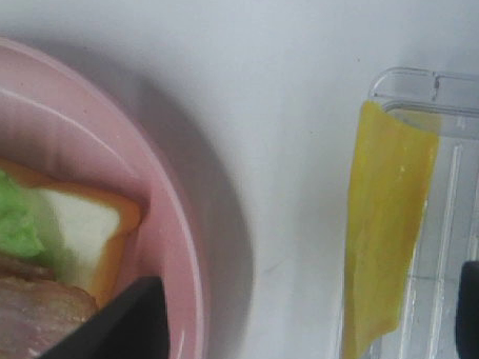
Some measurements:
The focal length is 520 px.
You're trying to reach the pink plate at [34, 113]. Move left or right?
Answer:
left
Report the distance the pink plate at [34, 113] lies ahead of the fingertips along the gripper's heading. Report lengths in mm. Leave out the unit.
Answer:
110
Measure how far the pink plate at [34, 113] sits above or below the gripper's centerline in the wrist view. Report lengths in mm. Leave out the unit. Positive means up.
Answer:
17
